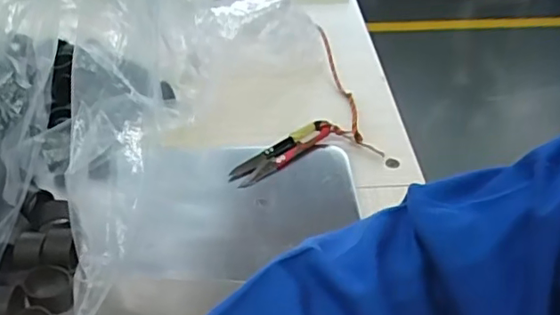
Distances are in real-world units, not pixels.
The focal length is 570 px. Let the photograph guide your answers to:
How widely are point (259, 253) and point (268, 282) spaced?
0.124m

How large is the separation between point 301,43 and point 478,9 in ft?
6.805

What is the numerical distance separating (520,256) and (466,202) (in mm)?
48

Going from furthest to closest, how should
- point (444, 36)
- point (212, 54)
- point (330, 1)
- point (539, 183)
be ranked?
1. point (444, 36)
2. point (330, 1)
3. point (212, 54)
4. point (539, 183)

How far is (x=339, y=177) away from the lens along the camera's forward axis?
0.475 meters

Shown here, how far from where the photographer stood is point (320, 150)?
0.493 m

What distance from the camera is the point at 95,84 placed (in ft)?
1.340

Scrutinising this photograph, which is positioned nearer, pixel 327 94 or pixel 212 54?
pixel 212 54

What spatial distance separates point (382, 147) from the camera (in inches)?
19.98

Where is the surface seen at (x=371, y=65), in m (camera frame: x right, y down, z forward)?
(0.099, -0.099, 0.618)

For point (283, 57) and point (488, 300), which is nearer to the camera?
point (488, 300)

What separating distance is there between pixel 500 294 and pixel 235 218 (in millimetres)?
215

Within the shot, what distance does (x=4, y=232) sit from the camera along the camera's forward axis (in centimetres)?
37.8

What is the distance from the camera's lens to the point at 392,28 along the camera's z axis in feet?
7.461

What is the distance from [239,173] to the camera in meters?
0.474

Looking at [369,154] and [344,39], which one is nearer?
[369,154]

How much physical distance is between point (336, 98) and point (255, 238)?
0.198 m

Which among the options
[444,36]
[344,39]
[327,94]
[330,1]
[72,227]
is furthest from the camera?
[444,36]

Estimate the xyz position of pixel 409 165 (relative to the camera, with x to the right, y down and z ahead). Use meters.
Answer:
(0.112, 0.007, 0.496)

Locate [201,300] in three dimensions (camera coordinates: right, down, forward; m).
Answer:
(-0.056, 0.103, 0.411)

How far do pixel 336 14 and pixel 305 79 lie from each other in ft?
0.480

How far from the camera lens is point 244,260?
1.411 ft

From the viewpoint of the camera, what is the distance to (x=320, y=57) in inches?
23.92
